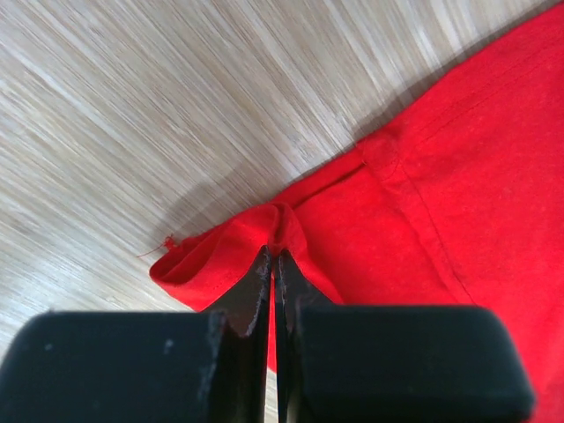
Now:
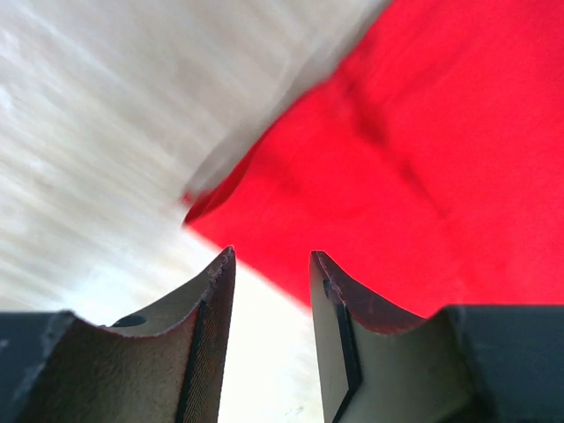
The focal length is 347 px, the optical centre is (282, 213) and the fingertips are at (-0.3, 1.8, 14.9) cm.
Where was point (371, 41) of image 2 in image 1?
[397, 127]
